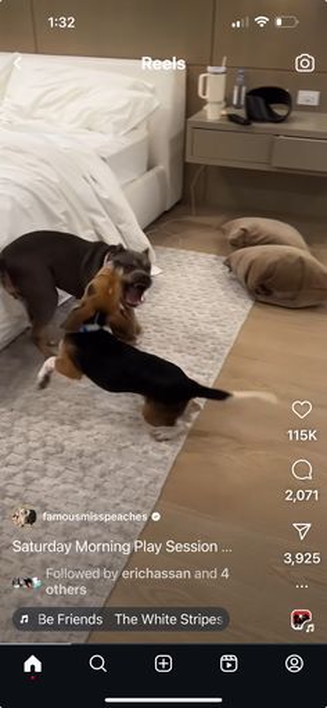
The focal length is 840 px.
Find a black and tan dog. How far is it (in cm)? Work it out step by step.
Location: (129, 367)
Edges: (65, 334), (273, 401)
Size in pixels = √((273 - 65)² + (401 - 334)²) = 219 px
Actual size ≈ 66.0 cm
Depth = focal length · actual size / size in pixels = 840 · 66.0 / 219 = 253.2 cm
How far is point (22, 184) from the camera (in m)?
2.965
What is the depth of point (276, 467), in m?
2.401
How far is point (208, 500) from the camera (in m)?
2.364
